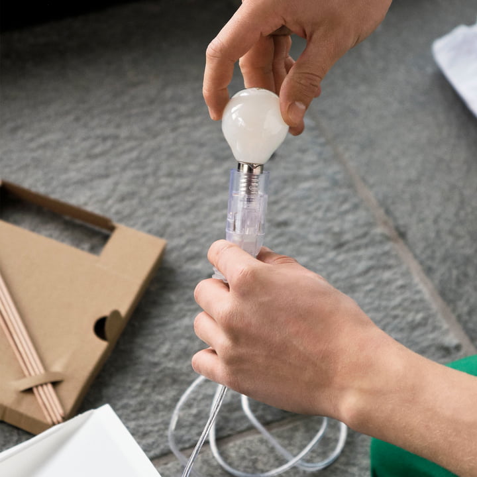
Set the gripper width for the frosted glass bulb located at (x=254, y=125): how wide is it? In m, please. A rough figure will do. 0.04 m
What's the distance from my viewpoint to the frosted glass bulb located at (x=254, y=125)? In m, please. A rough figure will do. 0.58 m
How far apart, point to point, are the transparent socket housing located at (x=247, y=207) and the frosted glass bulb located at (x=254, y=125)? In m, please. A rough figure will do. 0.06 m
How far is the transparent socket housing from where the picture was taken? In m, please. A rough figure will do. 0.59 m
